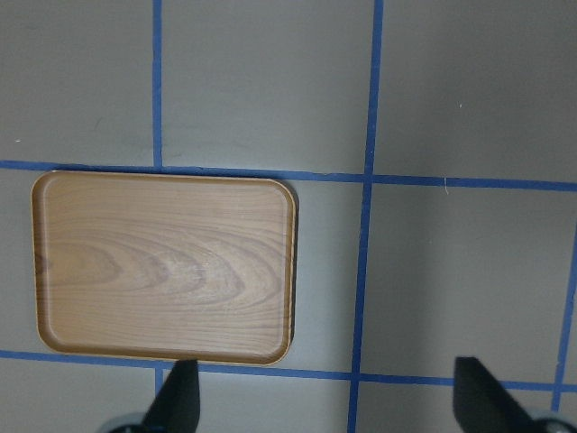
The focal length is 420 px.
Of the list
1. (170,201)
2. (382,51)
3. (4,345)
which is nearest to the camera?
(382,51)

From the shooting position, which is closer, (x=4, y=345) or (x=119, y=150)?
(x=119, y=150)

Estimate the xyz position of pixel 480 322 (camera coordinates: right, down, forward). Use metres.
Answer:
(0.223, 0.127, 0.493)

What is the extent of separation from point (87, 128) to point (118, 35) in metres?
0.11

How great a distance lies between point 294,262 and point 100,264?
23.5cm

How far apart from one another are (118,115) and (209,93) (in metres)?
0.11

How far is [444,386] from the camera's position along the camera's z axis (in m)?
0.51

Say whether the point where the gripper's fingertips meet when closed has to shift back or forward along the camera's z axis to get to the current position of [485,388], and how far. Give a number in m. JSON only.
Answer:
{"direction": "back", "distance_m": 0.037}

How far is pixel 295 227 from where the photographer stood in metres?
0.48

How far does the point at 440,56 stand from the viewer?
1.496ft

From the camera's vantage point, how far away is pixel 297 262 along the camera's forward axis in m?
0.49

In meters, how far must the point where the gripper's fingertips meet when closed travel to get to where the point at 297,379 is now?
0.38

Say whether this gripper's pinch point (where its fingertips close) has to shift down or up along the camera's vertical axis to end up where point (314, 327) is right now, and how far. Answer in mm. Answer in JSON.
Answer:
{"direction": "down", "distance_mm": 77}

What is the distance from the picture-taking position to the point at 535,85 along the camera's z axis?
45.5 cm

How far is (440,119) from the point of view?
46.5 cm

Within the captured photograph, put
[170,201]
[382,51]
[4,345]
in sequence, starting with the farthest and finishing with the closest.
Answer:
1. [4,345]
2. [170,201]
3. [382,51]

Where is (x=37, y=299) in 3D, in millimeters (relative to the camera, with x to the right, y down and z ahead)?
(-312, 102, 508)

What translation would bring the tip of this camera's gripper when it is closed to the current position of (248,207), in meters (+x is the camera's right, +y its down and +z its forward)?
(-0.063, -0.067, 0.326)

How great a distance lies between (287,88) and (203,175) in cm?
13.8

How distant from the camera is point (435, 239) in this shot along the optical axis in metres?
0.48

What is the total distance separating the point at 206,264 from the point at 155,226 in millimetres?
76

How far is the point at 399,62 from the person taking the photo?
459 millimetres

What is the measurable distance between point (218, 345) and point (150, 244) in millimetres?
149

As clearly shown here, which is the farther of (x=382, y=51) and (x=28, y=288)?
(x=28, y=288)

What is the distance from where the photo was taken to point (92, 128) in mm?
485

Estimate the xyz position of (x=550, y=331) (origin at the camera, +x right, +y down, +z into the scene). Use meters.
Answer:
(0.305, 0.137, 0.491)
